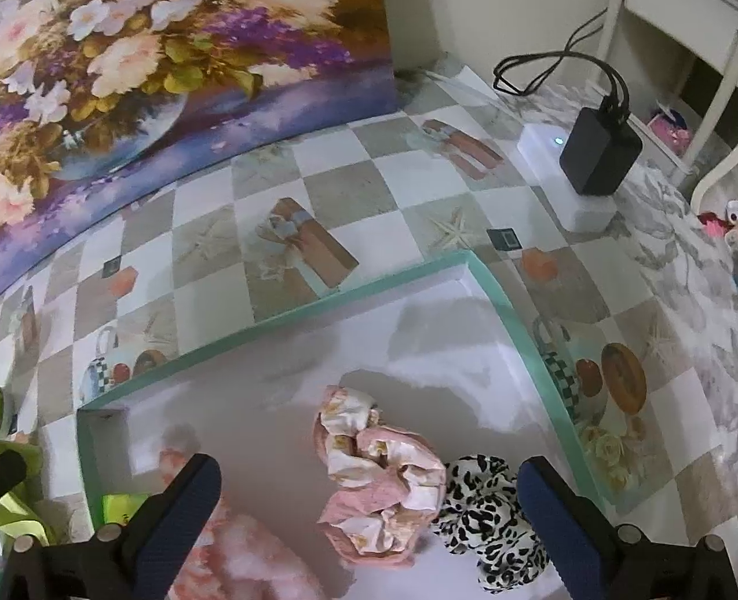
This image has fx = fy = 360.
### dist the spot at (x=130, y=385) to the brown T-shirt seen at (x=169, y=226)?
No brown T-shirt in view

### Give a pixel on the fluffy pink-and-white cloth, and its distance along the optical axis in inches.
(x=232, y=582), 4.7 inches

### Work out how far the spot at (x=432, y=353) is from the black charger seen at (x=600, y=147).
7.7 inches

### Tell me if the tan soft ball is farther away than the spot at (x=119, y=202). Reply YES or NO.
Not in view

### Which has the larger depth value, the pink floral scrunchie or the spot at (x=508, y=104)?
The spot at (x=508, y=104)

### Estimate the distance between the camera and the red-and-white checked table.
Red-and-white checked table not found

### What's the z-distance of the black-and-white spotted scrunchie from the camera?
5.1 inches

